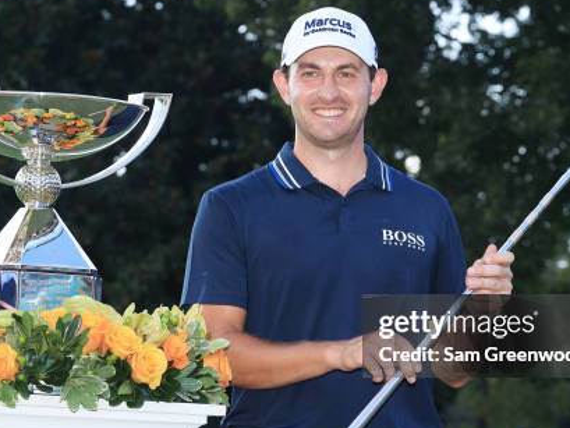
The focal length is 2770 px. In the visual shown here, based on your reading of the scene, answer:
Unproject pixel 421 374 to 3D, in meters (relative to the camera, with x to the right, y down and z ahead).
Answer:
(0.41, 0.48, 8.23)

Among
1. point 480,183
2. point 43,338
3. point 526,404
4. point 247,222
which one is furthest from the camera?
point 526,404

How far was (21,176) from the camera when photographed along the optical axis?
29.0 feet

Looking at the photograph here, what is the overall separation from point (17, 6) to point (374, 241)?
26.4 m

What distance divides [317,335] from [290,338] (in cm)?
10

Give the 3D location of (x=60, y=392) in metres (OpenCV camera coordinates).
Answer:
(-0.59, 0.47, 7.29)

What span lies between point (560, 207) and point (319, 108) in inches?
940

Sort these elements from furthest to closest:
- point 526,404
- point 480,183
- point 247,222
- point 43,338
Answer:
point 526,404
point 480,183
point 247,222
point 43,338

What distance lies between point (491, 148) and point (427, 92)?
103 centimetres

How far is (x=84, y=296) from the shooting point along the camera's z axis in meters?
7.71

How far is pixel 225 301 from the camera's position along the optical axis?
28.6 feet

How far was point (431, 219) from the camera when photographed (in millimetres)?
9230

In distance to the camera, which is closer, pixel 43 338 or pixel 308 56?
pixel 43 338

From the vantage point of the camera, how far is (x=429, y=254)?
9.07 metres

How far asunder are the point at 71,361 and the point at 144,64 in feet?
94.7

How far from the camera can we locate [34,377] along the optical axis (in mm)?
7239

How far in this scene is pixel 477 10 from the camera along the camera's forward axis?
32252mm

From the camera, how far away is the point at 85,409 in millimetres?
7293

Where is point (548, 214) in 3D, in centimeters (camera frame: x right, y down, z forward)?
(305, 0, 3217)

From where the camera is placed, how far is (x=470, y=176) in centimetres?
3153

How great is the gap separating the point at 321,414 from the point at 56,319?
146 cm

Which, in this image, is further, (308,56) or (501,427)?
(501,427)

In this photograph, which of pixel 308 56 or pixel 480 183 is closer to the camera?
pixel 308 56
